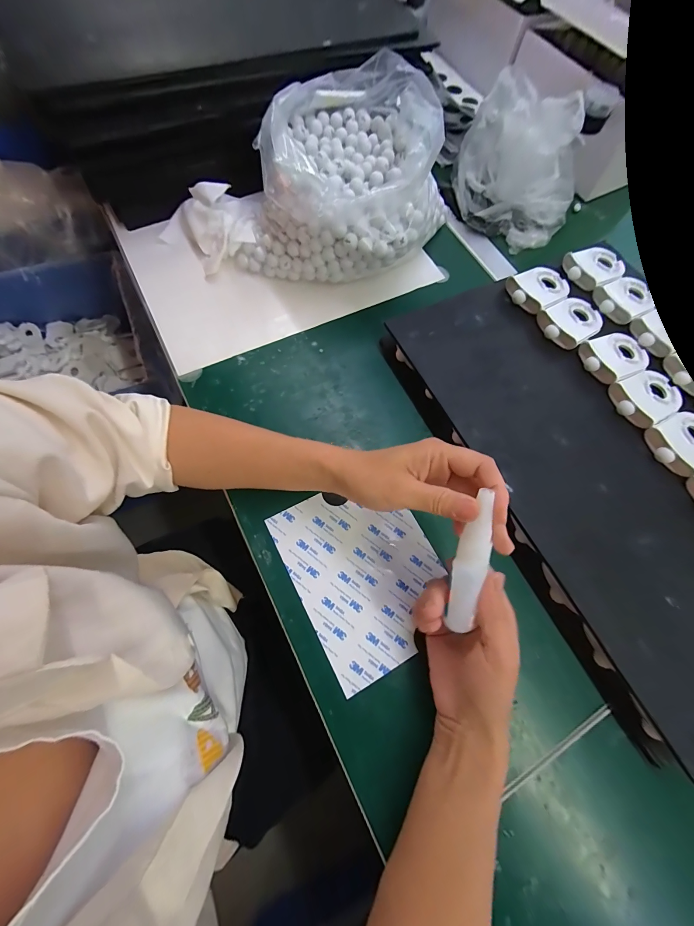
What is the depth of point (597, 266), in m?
0.421
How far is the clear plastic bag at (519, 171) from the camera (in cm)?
46.7
